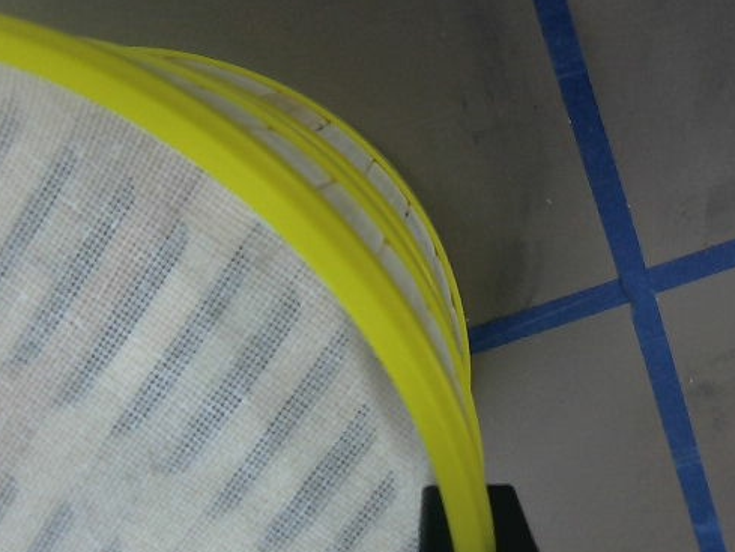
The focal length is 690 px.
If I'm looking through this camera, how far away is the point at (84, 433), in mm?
Roughly 167mm from the viewpoint.
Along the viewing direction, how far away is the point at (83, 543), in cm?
The point at (83, 543) sits about 17.4cm away.
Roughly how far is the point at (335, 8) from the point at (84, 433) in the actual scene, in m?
About 0.146m apart.
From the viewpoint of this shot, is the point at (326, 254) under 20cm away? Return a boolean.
True
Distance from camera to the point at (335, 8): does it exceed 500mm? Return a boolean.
False
